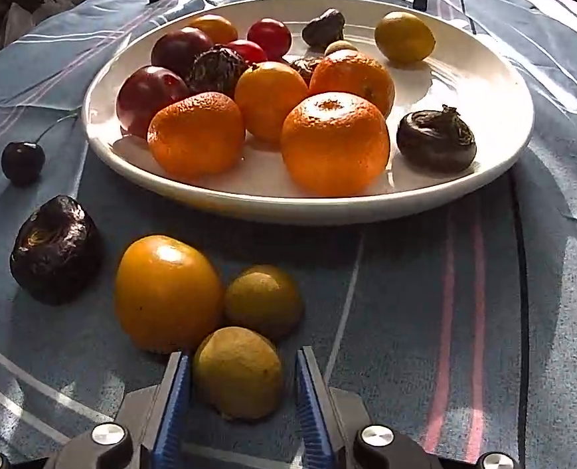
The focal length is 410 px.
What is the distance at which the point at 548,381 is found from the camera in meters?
0.119

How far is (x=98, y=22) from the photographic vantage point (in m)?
0.402

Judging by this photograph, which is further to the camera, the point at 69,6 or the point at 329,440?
the point at 69,6

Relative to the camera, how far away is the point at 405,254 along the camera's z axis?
0.539ft

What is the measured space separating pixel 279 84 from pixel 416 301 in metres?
0.112

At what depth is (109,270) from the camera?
0.161 m

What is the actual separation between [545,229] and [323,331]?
11.3cm

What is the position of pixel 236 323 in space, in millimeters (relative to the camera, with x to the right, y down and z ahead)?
(-16, 28, 126)

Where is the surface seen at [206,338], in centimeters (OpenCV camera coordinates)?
(-2.5, 3.2, 12.1)

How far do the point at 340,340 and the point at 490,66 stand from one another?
0.202 m

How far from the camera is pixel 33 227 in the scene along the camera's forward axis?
151mm

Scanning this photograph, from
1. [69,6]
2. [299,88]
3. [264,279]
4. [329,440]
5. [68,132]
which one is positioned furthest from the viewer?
[69,6]

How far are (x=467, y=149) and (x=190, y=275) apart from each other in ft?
0.434

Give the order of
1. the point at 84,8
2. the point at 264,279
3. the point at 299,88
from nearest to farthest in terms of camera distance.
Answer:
the point at 264,279, the point at 299,88, the point at 84,8

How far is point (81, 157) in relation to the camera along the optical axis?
0.213 m

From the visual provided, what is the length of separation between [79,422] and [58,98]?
0.261m

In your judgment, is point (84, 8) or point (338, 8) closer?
point (338, 8)

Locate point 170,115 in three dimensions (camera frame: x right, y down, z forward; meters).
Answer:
(-0.049, -0.051, 0.164)

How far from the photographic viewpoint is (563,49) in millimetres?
347

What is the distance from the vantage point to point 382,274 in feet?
0.516

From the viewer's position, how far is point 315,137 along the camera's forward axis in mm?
154

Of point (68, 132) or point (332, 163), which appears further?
point (68, 132)

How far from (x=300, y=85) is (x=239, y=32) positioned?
5.78 inches
